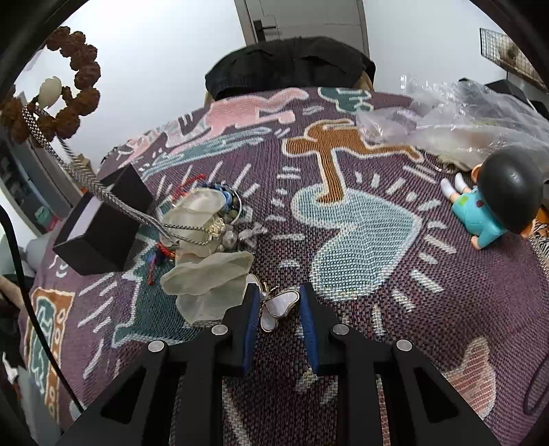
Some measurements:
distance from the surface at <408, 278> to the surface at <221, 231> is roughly 13.4 centimetres
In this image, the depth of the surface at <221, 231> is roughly 14.6 centimetres.
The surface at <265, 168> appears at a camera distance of 22.8 centimetres.
